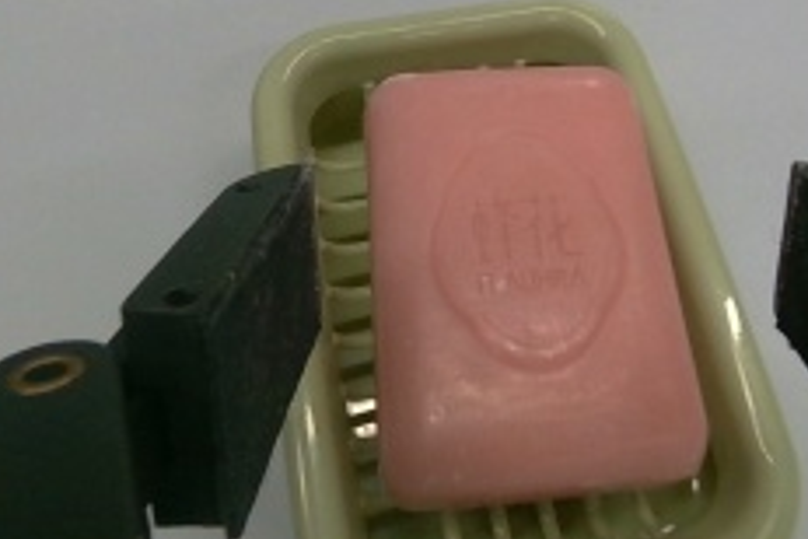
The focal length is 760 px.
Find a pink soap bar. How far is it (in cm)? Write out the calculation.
Pixel: (536, 390)
Edges: (511, 72), (547, 494)
Apparent size = √((547 - 511)² + (494 - 72)²) = 424 px
Real size ≈ 7.1 cm
Depth = focal length · real size / apparent size = 760 · 7.1 / 424 = 12.7 cm
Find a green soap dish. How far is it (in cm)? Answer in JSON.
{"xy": [694, 533], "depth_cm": 12.6}
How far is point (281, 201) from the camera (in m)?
0.089
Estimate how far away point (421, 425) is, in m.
0.116
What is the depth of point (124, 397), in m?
0.065
